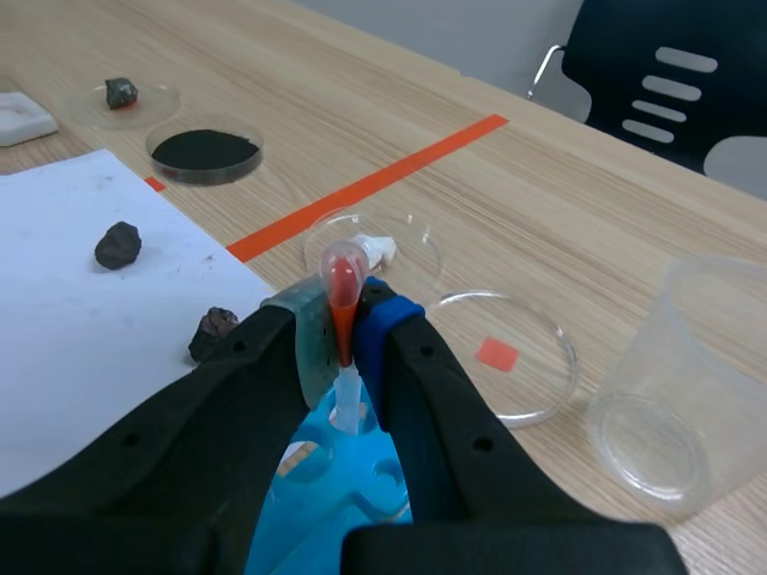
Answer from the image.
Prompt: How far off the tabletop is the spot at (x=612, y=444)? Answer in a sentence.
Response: It's 1.8 centimeters up.

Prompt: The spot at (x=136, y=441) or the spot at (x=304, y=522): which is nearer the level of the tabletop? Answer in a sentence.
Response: It's the spot at (x=304, y=522).

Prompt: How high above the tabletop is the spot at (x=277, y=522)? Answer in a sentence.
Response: Its height is 7.2 centimeters.

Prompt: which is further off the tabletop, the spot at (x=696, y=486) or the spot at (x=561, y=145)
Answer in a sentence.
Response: The spot at (x=696, y=486) is higher.

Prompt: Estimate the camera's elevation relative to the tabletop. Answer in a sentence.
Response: The camera is at 21.1 centimeters.

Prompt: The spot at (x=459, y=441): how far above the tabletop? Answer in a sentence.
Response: It's 14.9 centimeters up.

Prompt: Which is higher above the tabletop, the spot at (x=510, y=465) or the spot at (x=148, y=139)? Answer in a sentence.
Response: The spot at (x=510, y=465) is higher.

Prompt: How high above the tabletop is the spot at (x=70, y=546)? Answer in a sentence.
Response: Its height is 15.9 centimeters.

